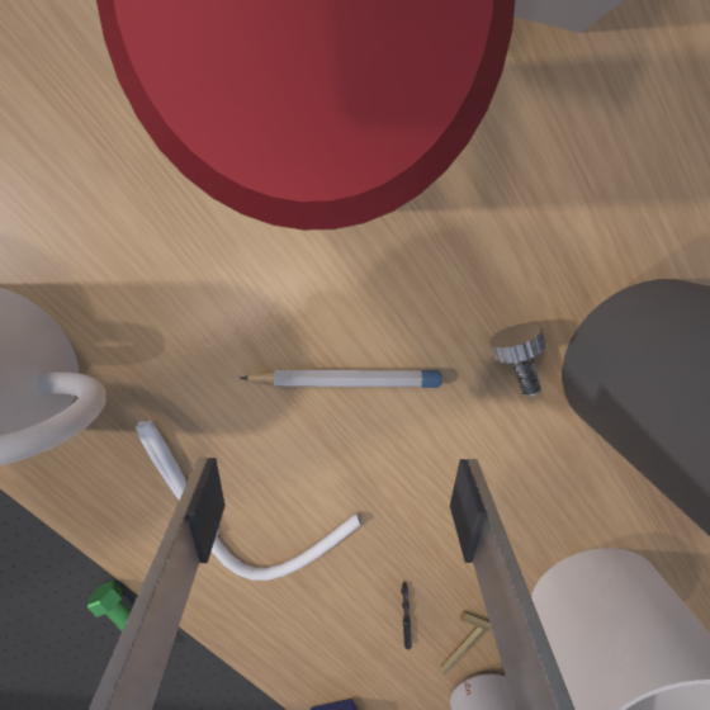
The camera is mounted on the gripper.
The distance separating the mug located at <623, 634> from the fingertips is 0.19 meters.
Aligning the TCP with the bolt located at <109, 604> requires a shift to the left.
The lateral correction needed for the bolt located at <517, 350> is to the right.
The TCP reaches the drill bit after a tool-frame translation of 0.04 meters to the right, 0.18 meters down and 0.05 meters forward.
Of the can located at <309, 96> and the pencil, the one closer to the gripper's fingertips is the pencil.
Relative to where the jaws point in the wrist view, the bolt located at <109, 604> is 0.16 meters down.
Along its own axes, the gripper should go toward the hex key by 0.08 meters to the right and 0.21 meters down.
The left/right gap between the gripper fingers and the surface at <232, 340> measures 0.05 meters to the left.
